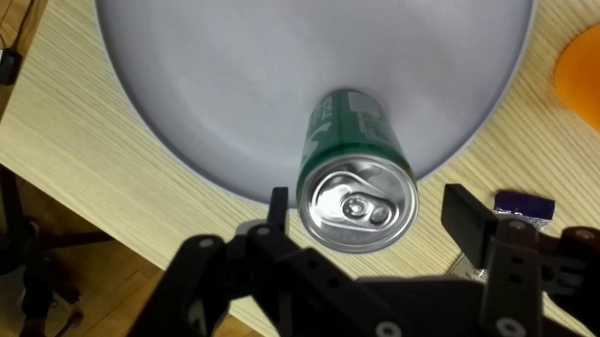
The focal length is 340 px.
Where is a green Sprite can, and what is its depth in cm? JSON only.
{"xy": [352, 126], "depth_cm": 16.8}
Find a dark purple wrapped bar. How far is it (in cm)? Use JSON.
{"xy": [524, 206], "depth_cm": 25.1}
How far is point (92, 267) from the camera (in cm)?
142.1
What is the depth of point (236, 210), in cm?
29.6
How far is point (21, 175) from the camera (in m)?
0.308
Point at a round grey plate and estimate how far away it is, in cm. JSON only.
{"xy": [225, 84], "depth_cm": 24.2}
